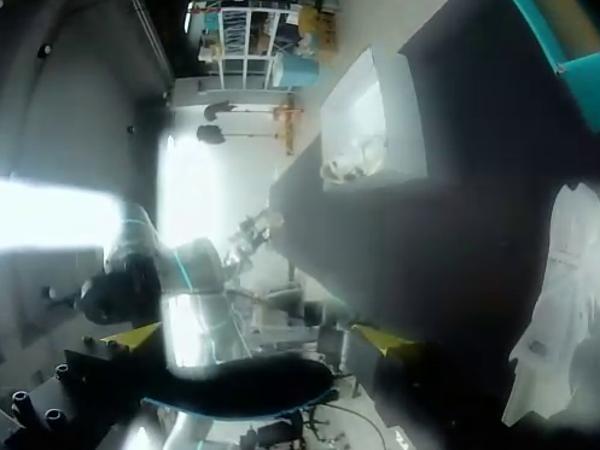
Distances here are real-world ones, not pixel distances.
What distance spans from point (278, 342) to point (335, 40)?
335.5 cm

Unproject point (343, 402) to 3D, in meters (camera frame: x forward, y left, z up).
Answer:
(2.385, -0.580, -2.002)

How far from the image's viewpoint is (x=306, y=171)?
1391 mm

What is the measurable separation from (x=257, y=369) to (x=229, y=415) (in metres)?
0.058

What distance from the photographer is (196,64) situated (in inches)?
171.81

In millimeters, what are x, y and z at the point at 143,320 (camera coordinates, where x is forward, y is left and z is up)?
(244, 182, -113)

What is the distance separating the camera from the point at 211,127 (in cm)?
426.0

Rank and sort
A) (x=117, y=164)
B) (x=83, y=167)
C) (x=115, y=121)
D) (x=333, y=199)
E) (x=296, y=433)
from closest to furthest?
(x=333, y=199) → (x=83, y=167) → (x=296, y=433) → (x=115, y=121) → (x=117, y=164)

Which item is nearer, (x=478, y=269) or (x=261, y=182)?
(x=478, y=269)

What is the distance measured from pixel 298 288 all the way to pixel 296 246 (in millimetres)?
3131

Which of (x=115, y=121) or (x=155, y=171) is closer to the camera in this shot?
(x=115, y=121)

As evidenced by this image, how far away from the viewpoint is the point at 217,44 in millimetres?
3095

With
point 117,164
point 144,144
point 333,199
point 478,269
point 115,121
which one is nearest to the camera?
point 478,269

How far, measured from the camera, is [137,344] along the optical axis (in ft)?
0.237

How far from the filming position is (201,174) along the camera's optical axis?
14.804 feet

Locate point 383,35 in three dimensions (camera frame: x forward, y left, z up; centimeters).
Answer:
(160.9, -76.1, 156.1)

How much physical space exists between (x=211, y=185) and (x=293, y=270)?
7.468 feet

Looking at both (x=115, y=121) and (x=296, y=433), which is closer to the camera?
(x=296, y=433)

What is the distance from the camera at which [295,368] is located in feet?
0.692

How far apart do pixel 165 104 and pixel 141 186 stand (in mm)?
1804

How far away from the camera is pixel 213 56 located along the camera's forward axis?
321.8 centimetres

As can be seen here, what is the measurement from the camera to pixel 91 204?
109.08 inches

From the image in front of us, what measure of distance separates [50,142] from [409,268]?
339.0cm
